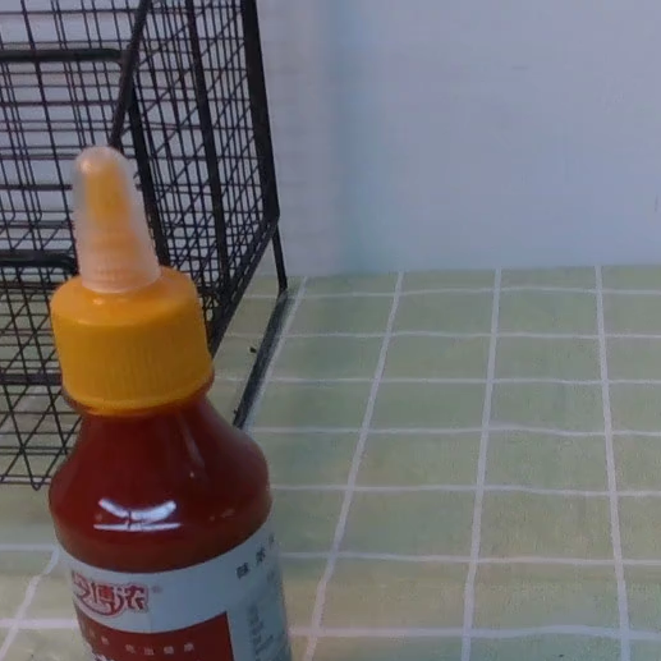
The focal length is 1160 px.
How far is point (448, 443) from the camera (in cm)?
46.6
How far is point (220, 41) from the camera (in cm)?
48.6
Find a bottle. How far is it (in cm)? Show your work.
Location: (159, 494)
Edge pixels: (51, 511), (264, 458)
Apparent size = sqrt((264 - 51)^2 + (511 - 458)^2) = 219 px
Physical size ≈ 5.0 cm
Depth = focal length * physical size / apparent size = 1160 * 5.0 / 219 = 26.5 cm
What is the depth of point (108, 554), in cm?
25.8
